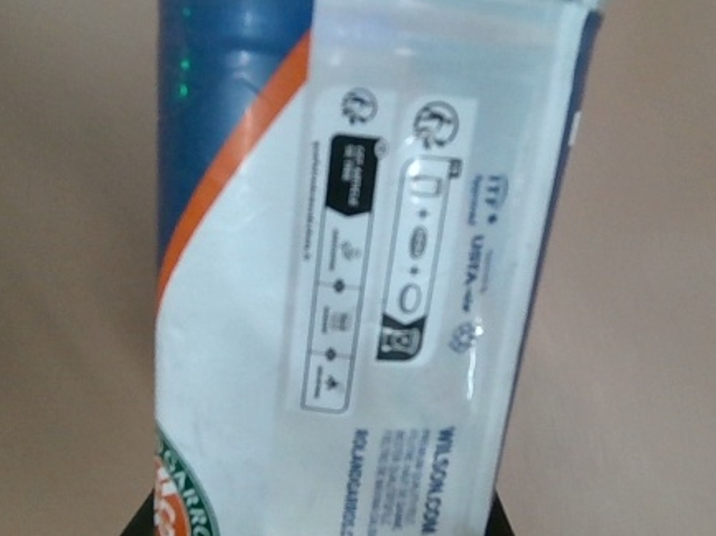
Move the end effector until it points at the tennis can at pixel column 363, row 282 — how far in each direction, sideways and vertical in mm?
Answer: 10 millimetres to the right; 65 millimetres up.
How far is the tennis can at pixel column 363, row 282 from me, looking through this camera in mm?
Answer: Around 96 millimetres.
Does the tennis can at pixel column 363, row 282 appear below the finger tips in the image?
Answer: No.
